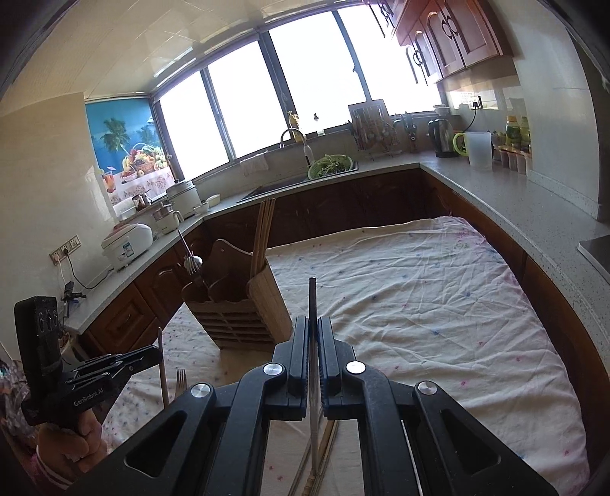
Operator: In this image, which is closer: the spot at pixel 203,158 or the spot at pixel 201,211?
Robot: the spot at pixel 201,211
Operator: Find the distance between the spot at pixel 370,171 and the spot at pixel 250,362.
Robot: Roughly 1.13 m.
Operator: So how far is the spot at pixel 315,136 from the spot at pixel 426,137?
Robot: My estimate is 0.84 m.
